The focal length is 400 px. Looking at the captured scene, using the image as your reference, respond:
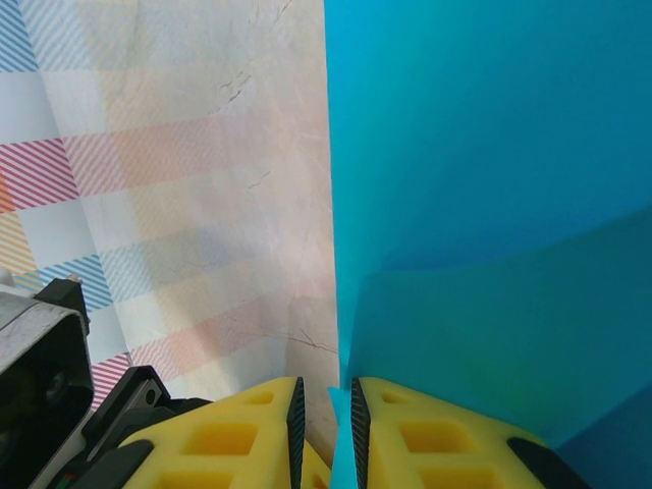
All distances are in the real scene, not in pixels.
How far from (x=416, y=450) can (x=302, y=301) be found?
0.063m

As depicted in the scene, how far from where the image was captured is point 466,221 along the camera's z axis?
2.50 inches

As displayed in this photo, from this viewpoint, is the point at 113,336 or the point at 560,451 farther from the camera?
the point at 113,336

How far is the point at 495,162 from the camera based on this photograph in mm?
57

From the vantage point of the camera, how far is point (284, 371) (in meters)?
0.151

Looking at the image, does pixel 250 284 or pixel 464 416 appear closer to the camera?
pixel 464 416

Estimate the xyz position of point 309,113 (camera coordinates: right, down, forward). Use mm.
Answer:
(-3, -31, 95)

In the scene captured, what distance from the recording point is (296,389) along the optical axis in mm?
83

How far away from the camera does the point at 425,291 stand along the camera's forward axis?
0.242ft

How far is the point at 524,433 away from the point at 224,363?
0.571 ft

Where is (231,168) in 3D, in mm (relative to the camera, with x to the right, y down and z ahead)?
(-31, -27, 137)

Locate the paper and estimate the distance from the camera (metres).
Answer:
[489,204], 0.060 metres

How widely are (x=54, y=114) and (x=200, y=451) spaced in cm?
57.0

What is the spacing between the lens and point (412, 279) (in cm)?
7.6

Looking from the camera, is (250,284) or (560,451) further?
(250,284)

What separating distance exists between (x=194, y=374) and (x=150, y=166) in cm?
15.0

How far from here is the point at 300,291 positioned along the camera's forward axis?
12.4cm

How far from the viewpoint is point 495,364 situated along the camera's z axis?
66mm
